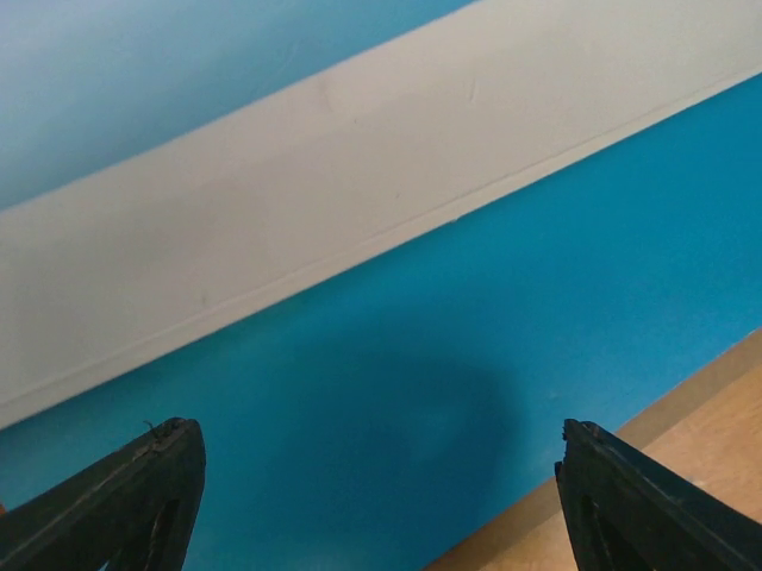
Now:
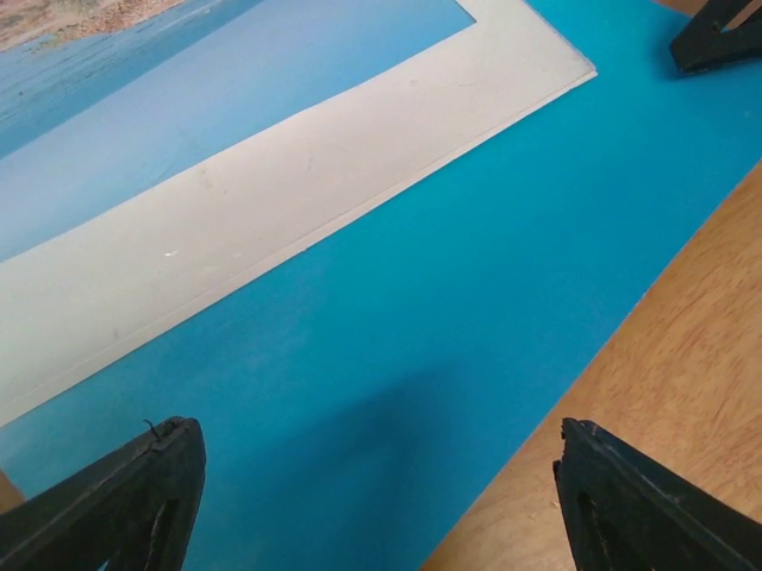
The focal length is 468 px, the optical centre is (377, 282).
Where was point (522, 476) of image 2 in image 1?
hidden
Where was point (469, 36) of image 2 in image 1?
out of view
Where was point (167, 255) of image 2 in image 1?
[271, 203]
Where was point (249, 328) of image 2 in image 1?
[369, 319]
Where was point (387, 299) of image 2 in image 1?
[553, 306]
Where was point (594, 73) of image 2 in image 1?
out of view
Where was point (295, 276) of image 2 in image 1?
[435, 256]
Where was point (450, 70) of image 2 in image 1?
out of view
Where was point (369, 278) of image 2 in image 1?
[533, 274]
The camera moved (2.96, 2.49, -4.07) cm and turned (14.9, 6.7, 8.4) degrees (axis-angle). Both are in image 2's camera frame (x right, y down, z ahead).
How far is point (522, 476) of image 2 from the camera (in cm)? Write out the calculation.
Same point in image 1: hidden, so can't triangulate
Depth ≈ 14.2 cm
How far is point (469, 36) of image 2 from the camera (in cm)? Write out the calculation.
Same point in image 1: out of view, so can't triangulate
Depth ≈ 20.0 cm
